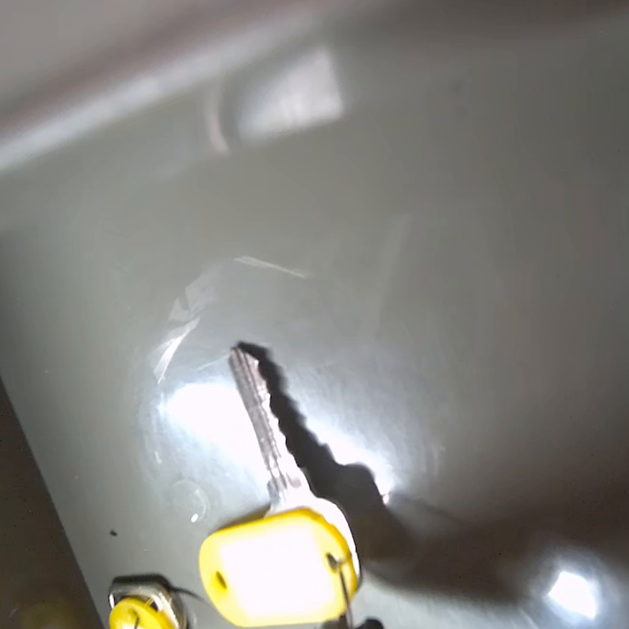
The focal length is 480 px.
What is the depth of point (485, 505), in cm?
9.5
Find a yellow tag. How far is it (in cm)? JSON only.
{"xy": [268, 571], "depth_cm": 10.9}
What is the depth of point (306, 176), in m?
0.09
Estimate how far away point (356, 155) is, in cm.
8.6
